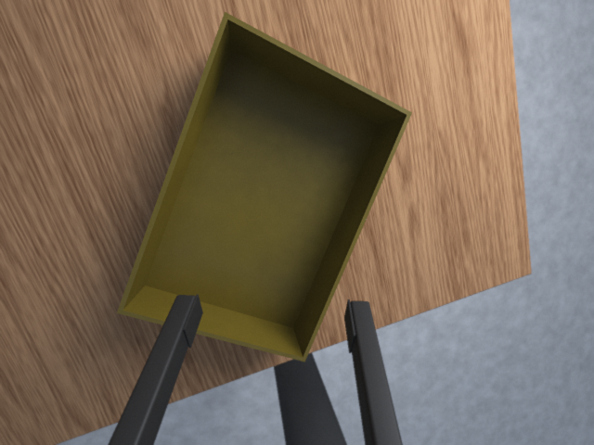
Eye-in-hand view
Q1. How far away does the tray at (264, 194) sit from the point where this was shot? [mm]
A1. 232 mm.

Q2. please estimate depth for the spot at (83, 117)
[mm]
A2. 202 mm.

Q3. Is the spot at (284, 20) out past 340 mm from the camera? Yes or no?
A3. No.

